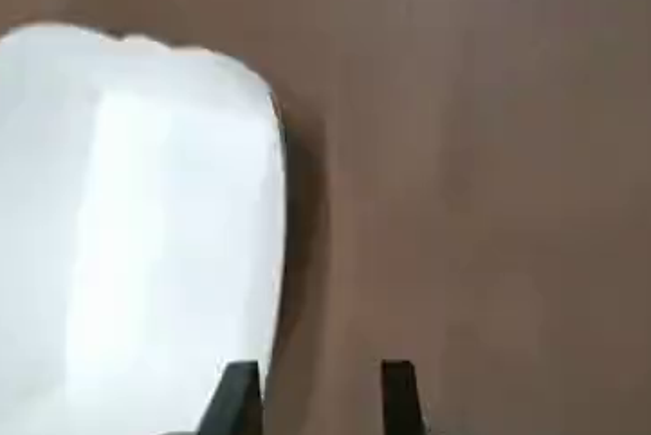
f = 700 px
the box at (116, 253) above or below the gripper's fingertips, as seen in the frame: Above.
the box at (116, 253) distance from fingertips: 12.7 cm.
